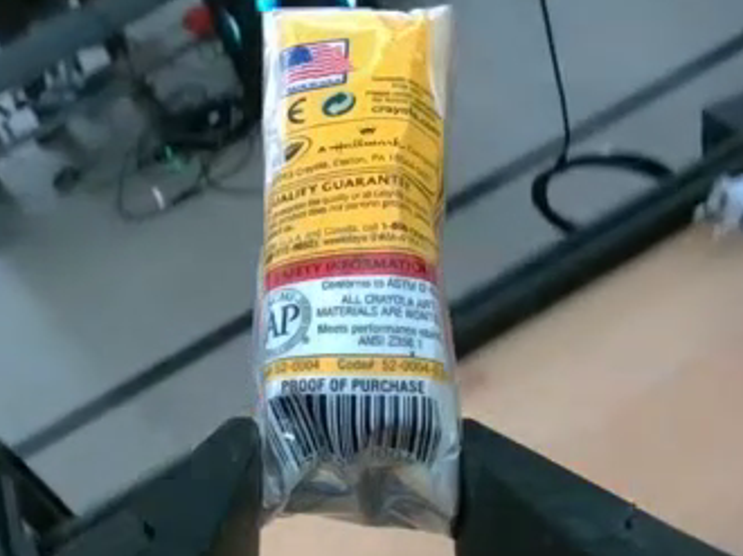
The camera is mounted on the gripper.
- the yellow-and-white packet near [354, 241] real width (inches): 1
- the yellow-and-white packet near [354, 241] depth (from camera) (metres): 0.10
